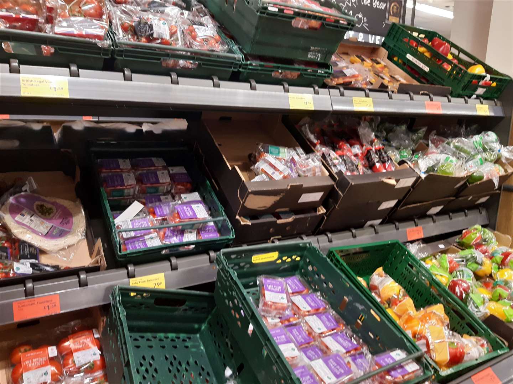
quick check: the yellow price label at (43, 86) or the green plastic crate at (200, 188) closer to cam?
The yellow price label.

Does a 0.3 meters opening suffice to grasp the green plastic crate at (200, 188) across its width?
No.

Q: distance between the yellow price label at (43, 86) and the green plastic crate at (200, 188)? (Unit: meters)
0.7 meters.

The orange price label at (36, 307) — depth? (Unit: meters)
1.5 meters.

